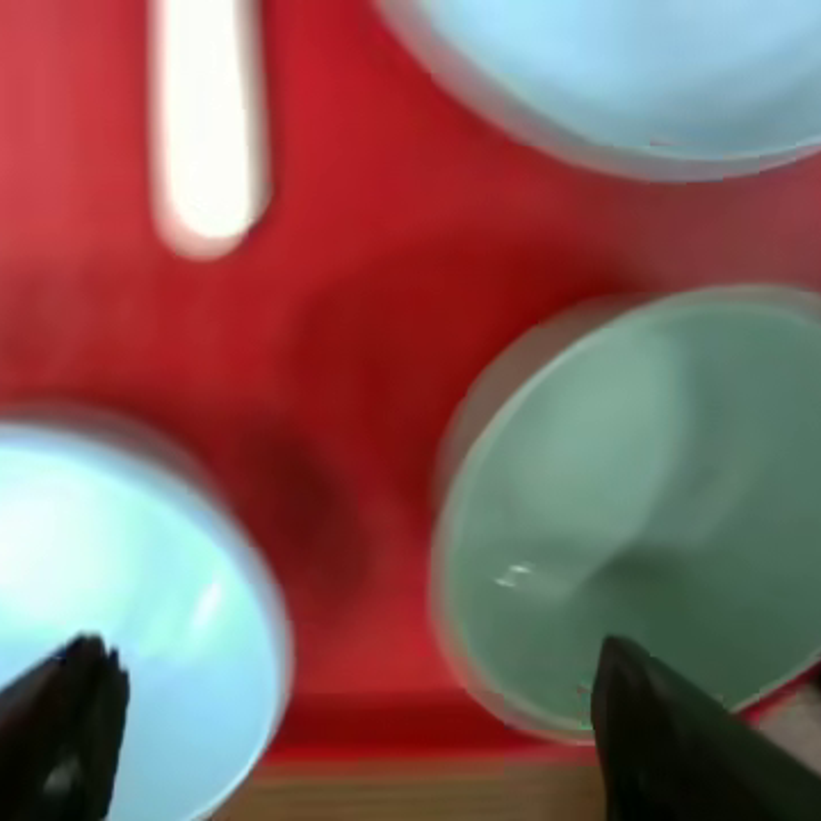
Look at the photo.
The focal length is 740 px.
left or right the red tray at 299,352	left
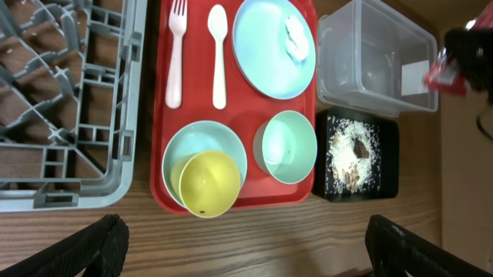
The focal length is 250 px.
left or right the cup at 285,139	right
